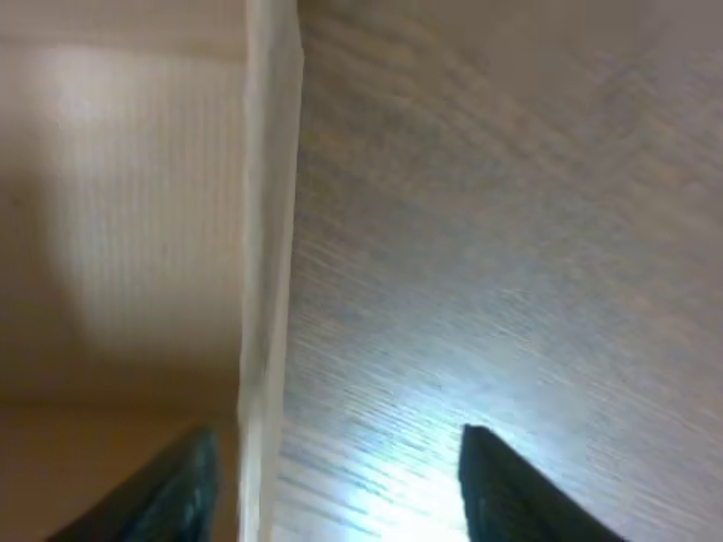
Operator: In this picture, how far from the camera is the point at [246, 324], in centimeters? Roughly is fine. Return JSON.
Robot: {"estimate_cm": 18}
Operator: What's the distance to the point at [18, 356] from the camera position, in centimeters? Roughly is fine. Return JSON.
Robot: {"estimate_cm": 18}
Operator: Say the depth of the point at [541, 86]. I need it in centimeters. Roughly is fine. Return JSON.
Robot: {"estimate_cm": 17}
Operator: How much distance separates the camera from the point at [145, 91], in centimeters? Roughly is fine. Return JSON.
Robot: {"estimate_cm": 16}
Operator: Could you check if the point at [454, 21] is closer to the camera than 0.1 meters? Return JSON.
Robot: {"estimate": false}
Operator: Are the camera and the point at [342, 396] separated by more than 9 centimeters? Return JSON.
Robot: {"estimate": true}
